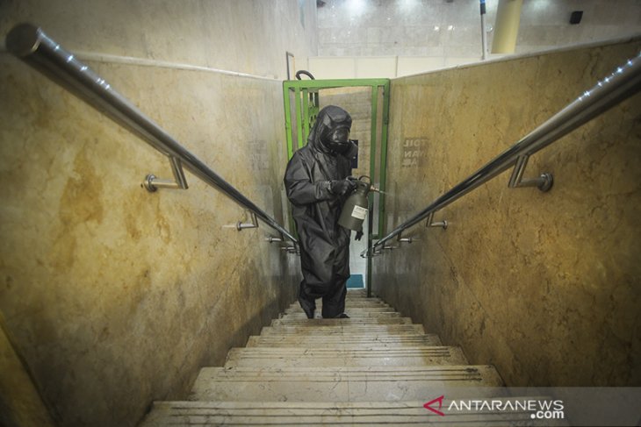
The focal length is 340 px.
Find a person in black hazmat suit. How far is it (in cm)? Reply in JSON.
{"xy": [322, 210], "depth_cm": 248.4}
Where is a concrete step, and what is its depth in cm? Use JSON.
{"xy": [340, 383], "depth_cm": 145.6}
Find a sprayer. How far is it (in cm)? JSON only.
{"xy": [356, 205], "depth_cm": 230.1}
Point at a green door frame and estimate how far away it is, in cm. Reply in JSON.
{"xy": [309, 116], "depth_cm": 331.4}
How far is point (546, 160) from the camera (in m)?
1.163
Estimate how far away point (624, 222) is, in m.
0.963
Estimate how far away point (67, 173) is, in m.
0.978
